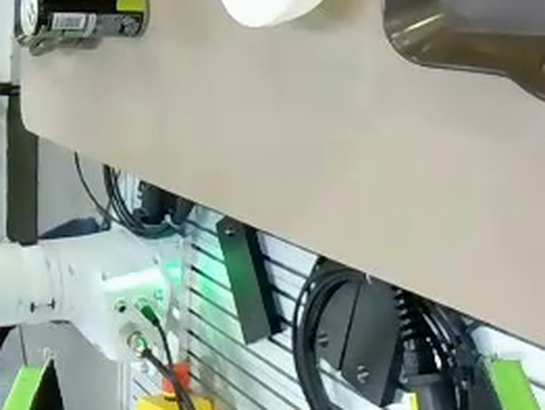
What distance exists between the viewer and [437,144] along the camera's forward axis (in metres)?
0.416

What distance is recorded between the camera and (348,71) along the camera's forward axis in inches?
18.63

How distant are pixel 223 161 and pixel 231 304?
1.060ft

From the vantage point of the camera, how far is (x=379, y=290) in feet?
2.138

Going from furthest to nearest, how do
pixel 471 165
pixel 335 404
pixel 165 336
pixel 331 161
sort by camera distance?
pixel 165 336 > pixel 335 404 > pixel 331 161 > pixel 471 165

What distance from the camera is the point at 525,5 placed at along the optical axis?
13.82 inches

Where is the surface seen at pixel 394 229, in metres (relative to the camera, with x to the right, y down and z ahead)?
(0.073, 0.015, 0.452)

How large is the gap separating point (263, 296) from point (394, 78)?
1.412ft

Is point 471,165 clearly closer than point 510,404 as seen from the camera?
No

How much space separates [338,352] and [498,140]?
1.264ft

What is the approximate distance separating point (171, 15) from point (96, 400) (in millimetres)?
917

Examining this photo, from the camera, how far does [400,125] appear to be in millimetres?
440

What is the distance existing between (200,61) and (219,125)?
63 millimetres

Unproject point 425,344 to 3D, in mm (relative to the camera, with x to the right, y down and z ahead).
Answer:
(125, 115, 603)

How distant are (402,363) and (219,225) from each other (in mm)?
309

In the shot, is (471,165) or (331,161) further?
(331,161)

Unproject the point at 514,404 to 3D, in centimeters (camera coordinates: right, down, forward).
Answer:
(3.9, 3.2, 11.5)

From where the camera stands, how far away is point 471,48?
36.7 centimetres

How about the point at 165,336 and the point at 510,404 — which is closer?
the point at 510,404

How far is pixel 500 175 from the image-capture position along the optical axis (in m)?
0.381

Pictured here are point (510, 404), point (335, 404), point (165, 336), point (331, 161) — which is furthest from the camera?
point (165, 336)

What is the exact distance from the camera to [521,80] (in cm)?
32.7

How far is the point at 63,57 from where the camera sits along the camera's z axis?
0.936 m
